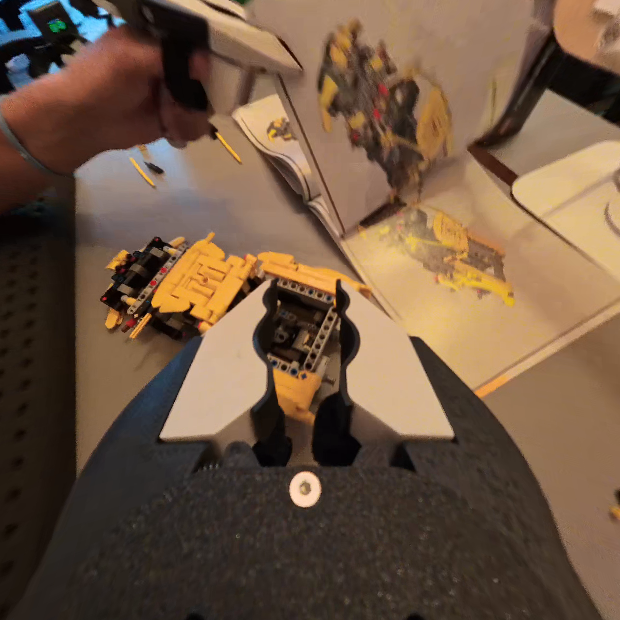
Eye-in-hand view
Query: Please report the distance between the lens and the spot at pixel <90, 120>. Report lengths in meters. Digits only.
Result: 0.227
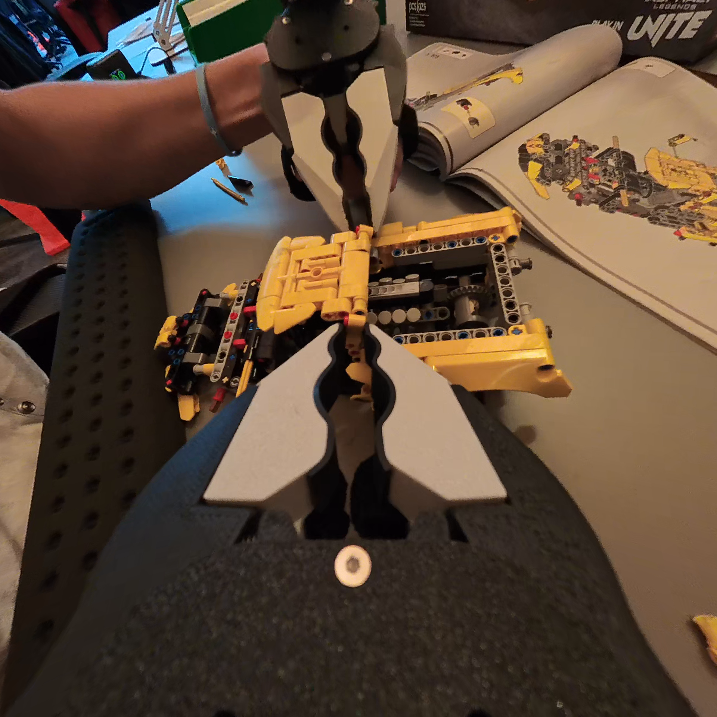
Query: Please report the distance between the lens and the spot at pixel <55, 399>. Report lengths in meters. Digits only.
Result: 0.228
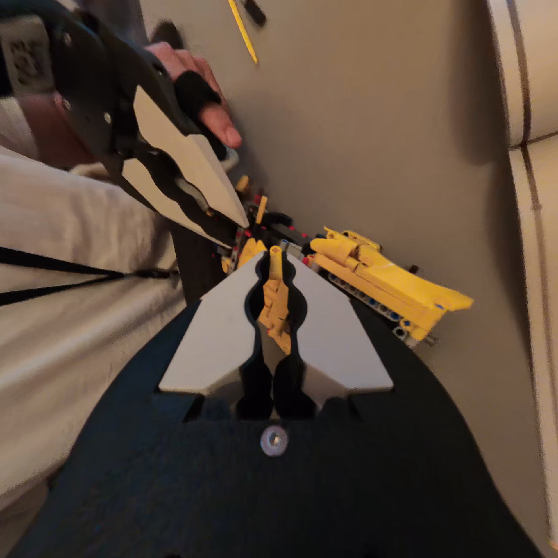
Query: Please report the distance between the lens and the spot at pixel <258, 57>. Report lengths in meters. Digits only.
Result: 0.225
